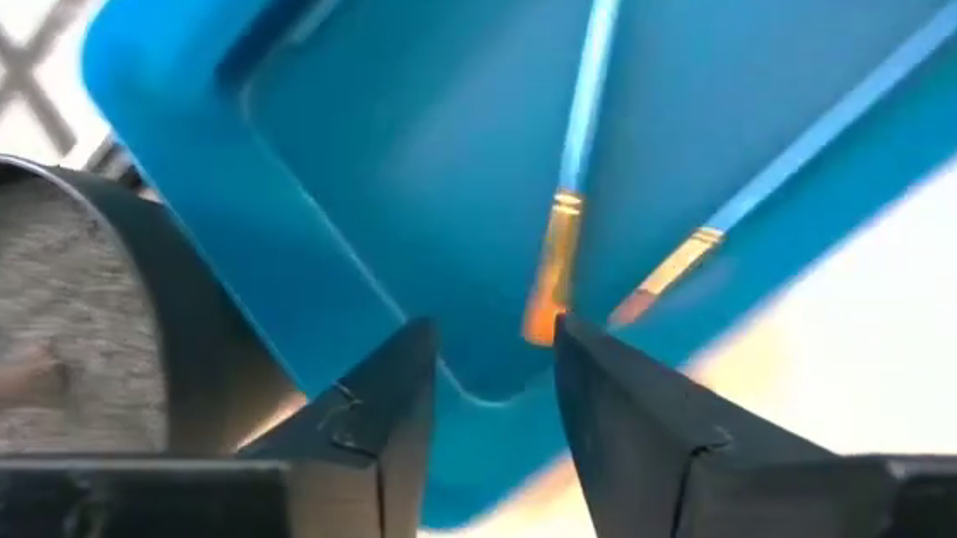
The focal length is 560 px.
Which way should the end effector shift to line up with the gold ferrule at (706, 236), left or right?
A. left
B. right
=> B
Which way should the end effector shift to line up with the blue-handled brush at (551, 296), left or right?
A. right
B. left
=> A
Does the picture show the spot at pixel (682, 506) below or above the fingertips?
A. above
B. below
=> B
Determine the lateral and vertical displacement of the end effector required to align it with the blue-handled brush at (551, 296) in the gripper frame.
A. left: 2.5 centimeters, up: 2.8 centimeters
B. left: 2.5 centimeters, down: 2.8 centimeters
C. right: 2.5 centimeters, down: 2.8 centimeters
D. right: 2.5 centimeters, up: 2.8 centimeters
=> C
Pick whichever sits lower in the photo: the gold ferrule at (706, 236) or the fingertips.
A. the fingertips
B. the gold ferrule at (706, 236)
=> A
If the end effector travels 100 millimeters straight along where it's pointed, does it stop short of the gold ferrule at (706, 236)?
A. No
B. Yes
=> A
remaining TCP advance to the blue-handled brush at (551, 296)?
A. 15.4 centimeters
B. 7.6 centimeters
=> B
